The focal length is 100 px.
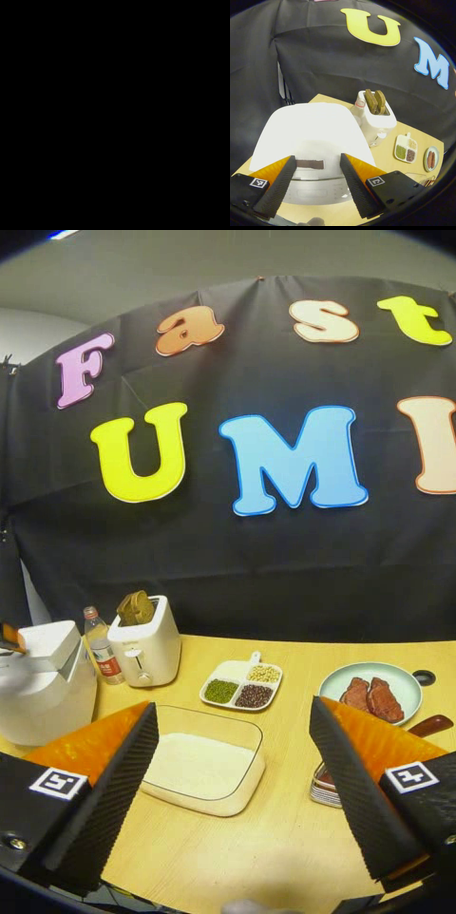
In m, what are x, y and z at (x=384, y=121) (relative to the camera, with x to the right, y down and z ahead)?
(0.148, 0.031, 0.331)

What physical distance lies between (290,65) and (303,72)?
84 mm

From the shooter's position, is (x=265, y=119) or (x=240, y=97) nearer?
(x=240, y=97)

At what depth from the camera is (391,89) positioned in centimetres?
41.2

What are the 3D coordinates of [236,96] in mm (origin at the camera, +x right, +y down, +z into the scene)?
(-539, -112, 291)

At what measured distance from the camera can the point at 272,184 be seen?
0.05 metres

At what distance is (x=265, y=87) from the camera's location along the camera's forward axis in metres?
0.44

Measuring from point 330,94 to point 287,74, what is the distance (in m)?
0.27

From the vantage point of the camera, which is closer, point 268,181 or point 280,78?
point 268,181

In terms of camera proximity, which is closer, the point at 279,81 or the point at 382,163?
the point at 382,163

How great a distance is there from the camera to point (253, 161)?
0.12 meters

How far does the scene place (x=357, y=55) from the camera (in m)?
0.34

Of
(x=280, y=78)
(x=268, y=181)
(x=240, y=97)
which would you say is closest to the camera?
(x=268, y=181)

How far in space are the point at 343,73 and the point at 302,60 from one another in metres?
0.20

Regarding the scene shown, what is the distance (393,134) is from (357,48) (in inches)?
19.29

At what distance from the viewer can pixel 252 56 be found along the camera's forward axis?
277mm

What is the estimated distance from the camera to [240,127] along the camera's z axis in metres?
0.36

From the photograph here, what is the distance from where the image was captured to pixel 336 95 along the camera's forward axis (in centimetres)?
49.0

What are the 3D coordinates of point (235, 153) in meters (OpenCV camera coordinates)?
(-0.723, 0.341, 0.332)

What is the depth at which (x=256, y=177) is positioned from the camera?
2.11 inches

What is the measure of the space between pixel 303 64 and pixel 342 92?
243 mm

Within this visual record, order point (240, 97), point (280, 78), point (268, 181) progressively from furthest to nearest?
point (280, 78)
point (240, 97)
point (268, 181)

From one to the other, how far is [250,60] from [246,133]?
21.06 inches
